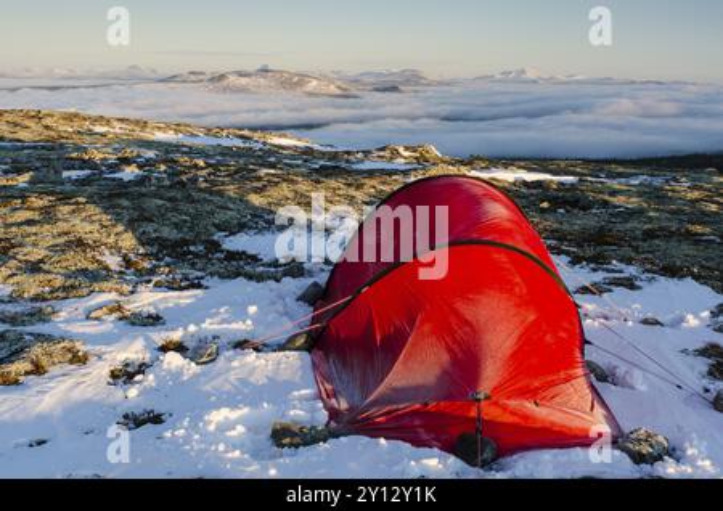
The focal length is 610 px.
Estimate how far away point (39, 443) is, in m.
8.633
